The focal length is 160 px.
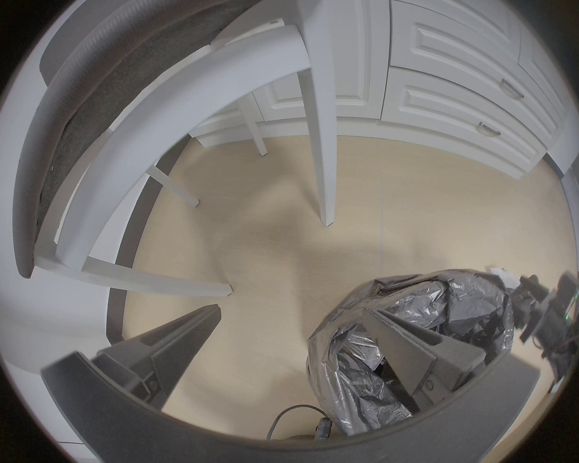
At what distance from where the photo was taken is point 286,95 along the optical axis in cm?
39.2

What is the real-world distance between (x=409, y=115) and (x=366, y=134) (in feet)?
0.541

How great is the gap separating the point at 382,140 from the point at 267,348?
29.28 inches

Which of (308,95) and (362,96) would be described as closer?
(308,95)

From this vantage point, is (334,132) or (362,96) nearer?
(334,132)

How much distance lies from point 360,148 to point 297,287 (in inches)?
19.33

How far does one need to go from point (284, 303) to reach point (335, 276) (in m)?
0.142

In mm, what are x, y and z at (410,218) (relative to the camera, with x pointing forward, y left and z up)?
(358, -330, 38)

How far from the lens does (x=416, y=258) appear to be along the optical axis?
1.064ft

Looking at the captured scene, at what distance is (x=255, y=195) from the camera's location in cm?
49.9

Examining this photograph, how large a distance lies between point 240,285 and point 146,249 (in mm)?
552

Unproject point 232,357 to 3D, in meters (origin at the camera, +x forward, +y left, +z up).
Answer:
(0.340, 0.155, -0.343)

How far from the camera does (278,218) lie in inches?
17.73

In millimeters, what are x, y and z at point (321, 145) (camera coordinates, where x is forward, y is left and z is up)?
(170, -38, 103)

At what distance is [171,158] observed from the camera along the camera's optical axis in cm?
69.8

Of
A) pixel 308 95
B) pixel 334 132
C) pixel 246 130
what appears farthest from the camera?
pixel 246 130

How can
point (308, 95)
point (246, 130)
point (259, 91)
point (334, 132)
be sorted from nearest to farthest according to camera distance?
point (308, 95), point (334, 132), point (259, 91), point (246, 130)

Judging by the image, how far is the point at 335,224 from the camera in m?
0.405

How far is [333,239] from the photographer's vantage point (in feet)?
1.290

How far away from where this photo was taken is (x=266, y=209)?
1.546 ft

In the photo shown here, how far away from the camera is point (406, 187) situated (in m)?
0.389

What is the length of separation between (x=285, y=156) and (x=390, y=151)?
1.217 ft
